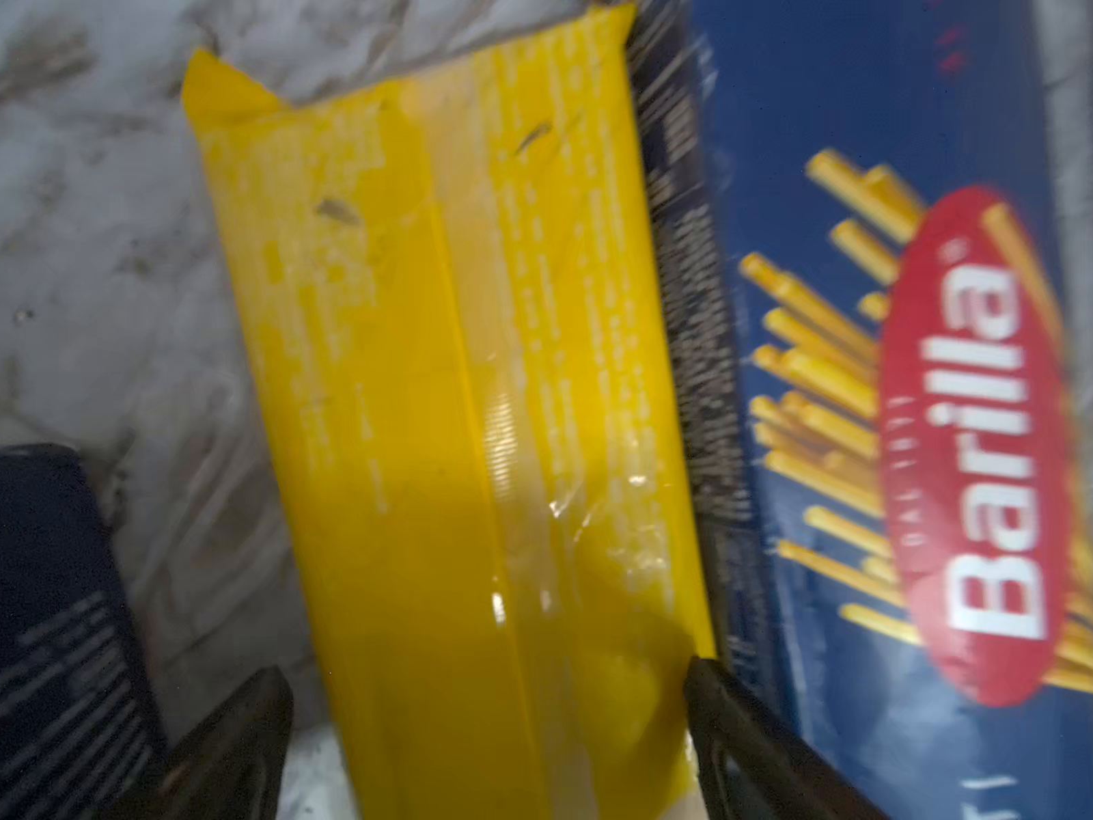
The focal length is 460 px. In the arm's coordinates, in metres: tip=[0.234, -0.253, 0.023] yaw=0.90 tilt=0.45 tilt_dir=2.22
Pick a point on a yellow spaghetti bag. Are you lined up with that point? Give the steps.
Yellow spaghetti bag: at (434, 226)
Spot straight below the gripper: (488, 686)
Error right in the image ≈ -0.010 m
Error up in the image ≈ 0.082 m
Image right, in the arm's axes = (cos(yaw), sin(yaw)) = (cos(0.90), sin(0.90)) = (0.622, 0.783)
Image up, in the arm's axes = (-sin(yaw), cos(yaw)) = (-0.783, 0.622)
Move = error right * image right + error up * image up = -0.010 * (0.622, 0.783) + 0.082 * (-0.783, 0.622) = (-0.070, 0.043) m
New position = tip + move = (0.234, -0.253) + (-0.070, 0.043) = (0.164, -0.210) m
Distance to move = sqrt((-0.070)^2 + 0.043^2) = 0.082 m
Lined up (within 0.02 m)? 0.082 >= 0.02, so no
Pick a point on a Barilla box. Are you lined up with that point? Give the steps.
Barilla box: at (848, 183)
Spot straight below the gripper: (488, 686)
Error right in the image ≈ 0.057 m
Error up in the image ≈ 0.089 m
Image right, in the arm's axes = (cos(yaw), sin(yaw)) = (cos(0.90), sin(0.90)) = (0.622, 0.783)
Image up, in the arm's axes = (-sin(yaw), cos(yaw)) = (-0.783, 0.622)
Move = error right * image right + error up * image up = 0.057 * (0.622, 0.783) + 0.089 * (-0.783, 0.622) = (-0.034, 0.100) m
New position = tip + move = (0.234, -0.253) + (-0.034, 0.100) = (0.200, -0.153) m
Distance to move = sqrt((-0.034)^2 + 0.100^2) = 0.106 m
Lined up (within 0.02 m)? 0.106 >= 0.02, so no
